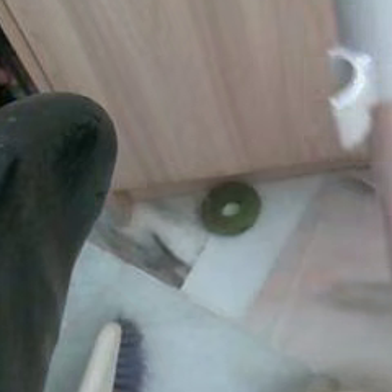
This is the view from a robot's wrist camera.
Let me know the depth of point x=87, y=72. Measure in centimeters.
81.7 centimeters.
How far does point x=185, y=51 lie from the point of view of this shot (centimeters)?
78.2 centimeters.
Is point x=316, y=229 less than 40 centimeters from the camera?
No.
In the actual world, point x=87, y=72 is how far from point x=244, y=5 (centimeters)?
21.8 centimeters.
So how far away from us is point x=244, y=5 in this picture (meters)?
0.723 meters.
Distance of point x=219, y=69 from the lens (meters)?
0.799 meters.
